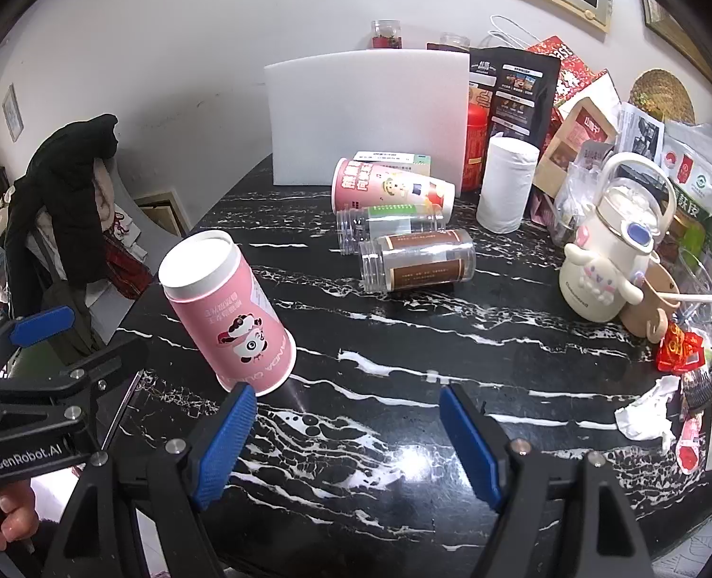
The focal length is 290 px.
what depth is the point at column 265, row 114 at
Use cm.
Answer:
63 cm.
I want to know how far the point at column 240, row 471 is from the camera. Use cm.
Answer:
20 cm.
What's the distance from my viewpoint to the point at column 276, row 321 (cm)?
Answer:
25 cm.
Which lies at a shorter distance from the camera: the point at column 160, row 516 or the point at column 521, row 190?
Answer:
The point at column 160, row 516.
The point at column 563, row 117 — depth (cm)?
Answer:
32 cm.
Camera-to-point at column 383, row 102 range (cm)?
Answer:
39 cm.
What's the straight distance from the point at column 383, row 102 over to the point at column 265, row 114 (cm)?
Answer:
40 cm.
